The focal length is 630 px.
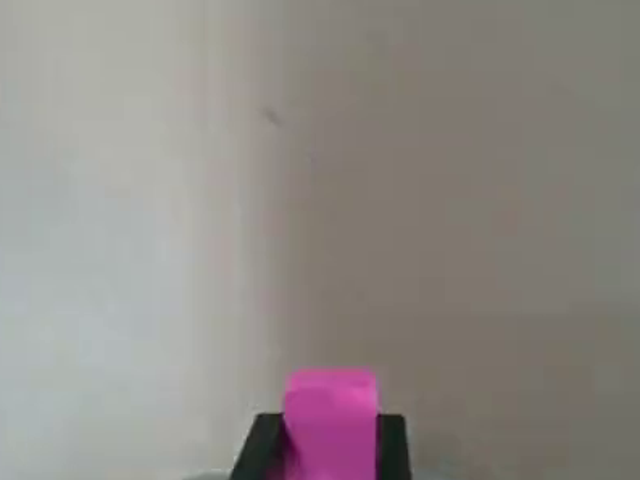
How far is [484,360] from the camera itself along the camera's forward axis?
25.1cm

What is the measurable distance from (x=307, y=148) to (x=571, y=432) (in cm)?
15.9

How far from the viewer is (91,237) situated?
0.25m

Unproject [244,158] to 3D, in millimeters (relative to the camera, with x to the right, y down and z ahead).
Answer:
(-29, -31, 244)

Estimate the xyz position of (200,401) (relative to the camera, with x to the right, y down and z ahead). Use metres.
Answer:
(-0.049, 0.066, 0.260)

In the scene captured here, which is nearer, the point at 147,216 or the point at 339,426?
the point at 339,426

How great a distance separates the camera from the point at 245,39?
0.780 ft

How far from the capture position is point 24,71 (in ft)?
0.81

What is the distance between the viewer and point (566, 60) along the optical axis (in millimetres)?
229

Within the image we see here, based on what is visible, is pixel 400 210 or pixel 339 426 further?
pixel 400 210

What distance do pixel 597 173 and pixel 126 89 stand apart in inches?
7.24

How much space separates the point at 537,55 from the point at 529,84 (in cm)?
1.1

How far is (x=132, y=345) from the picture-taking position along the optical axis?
10.18 inches

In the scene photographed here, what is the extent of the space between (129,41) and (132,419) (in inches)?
5.95

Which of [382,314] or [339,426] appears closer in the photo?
[339,426]

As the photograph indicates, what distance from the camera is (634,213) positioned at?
0.24m

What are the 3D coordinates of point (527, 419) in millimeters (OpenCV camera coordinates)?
(86, 75, 253)

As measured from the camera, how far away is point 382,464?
0.400ft

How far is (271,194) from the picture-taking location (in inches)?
9.66

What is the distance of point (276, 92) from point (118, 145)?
0.07 m

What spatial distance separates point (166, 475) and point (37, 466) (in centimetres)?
5.5
